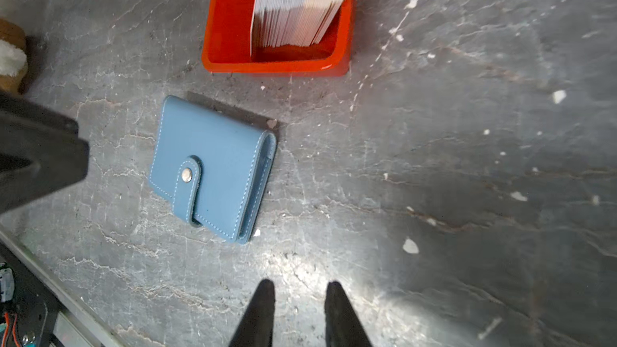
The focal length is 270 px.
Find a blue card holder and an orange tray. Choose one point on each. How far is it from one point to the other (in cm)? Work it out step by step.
Blue card holder: at (214, 155), depth ≈ 19.0 cm
Orange tray: at (230, 25), depth ≈ 18.5 cm
Offset across the image ≈ 8.5 cm
Depth offset = 19.0 - 18.5 = 0.5 cm
Straight-line distance = √(offset across the image² + depth offset²) = √(8.5² + 0.5²) = 8.5 cm
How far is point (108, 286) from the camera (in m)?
0.25
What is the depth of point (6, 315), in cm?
28.8
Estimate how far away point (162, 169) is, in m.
0.21
